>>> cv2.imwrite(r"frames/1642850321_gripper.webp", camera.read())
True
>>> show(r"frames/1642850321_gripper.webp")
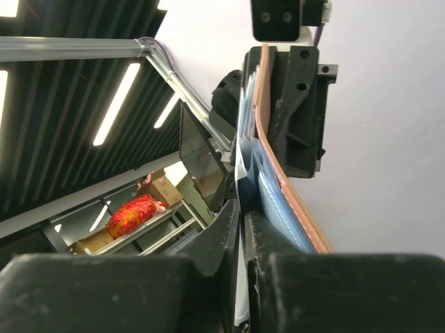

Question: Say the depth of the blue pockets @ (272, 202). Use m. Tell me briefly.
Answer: About 0.120 m.

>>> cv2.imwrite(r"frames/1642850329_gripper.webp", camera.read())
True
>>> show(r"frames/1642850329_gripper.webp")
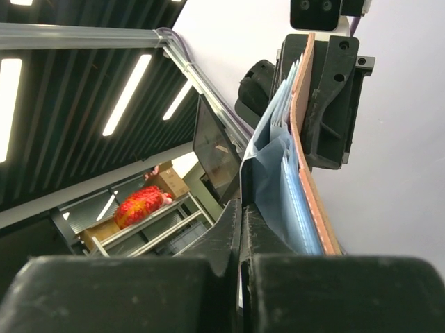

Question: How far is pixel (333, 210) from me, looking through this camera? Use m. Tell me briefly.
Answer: Pixel (333, 210) sits about 0.694 m away.

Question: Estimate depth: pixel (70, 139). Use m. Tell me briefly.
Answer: 3.191 m, roughly.

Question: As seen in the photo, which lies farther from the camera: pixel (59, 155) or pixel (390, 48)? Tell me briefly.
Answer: Pixel (59, 155) is deeper.

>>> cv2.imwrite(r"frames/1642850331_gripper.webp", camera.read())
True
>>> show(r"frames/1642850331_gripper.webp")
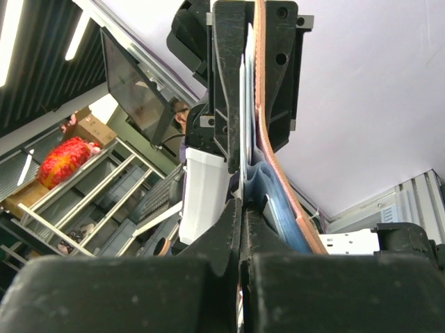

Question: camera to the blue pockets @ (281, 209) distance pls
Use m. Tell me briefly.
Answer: It's 0.111 m away.

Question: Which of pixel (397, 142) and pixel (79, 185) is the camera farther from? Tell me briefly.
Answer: I think pixel (79, 185).

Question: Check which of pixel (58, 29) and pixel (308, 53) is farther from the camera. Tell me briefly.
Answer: That would be pixel (58, 29).

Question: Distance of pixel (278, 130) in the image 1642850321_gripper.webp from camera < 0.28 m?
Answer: yes

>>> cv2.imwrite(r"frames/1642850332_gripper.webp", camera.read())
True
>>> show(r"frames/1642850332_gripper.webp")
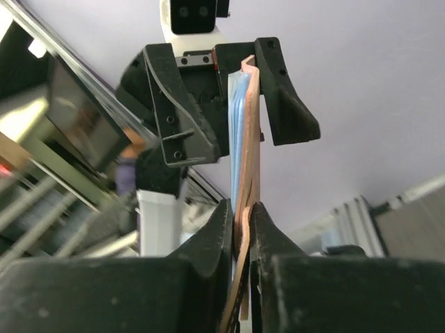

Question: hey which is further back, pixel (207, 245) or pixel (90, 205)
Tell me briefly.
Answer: Pixel (90, 205) sits farther back.

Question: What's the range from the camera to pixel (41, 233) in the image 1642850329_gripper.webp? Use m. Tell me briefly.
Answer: Its depth is about 3.681 m.

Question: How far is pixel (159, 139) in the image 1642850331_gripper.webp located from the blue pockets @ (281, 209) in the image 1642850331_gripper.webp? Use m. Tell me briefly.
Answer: About 0.702 m, straight-line.

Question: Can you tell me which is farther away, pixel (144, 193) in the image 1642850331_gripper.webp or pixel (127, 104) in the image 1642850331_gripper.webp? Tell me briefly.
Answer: Probably pixel (144, 193) in the image 1642850331_gripper.webp.

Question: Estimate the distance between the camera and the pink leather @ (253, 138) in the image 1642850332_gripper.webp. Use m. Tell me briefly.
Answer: The depth is 0.107 m.

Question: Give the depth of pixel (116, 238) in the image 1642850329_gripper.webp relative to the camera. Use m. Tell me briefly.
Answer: About 3.702 m.

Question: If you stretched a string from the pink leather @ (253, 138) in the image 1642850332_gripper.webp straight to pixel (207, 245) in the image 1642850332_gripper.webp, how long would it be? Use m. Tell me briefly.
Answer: Roughly 0.041 m.

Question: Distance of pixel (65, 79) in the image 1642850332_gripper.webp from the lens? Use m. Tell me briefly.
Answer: It's 0.580 m away.

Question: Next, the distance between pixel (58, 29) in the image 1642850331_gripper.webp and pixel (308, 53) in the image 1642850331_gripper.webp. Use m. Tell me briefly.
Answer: Estimated: 3.431 m.

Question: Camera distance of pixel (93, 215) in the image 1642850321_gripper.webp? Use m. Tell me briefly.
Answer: 4.194 m or so.

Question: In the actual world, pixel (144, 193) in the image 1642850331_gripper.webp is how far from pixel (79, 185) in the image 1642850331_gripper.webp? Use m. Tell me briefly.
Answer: Best guess: 0.790 m.

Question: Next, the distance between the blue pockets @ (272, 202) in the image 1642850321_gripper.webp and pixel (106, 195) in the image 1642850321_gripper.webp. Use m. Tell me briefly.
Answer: That's roughly 4.558 m.

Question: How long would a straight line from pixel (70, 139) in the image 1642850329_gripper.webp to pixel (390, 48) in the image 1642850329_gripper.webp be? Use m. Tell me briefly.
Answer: Best guess: 3.252 m.

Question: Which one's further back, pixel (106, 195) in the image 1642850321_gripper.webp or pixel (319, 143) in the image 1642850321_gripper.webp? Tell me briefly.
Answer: My answer is pixel (106, 195) in the image 1642850321_gripper.webp.

